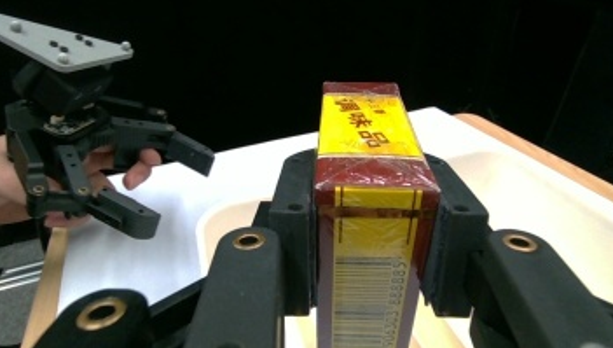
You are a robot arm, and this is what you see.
the box seen at (367, 222) depth (from camera):
8.2 cm.
nearer to lens (the surface at (589, 39) / the surface at (584, 160)):
The surface at (589, 39).
less depth (the surface at (413, 7) vs the surface at (336, 123)):
The surface at (336, 123).
depth of the surface at (135, 194):
41.7 cm.
the surface at (287, 81) z distance from camera:
101.3 cm.
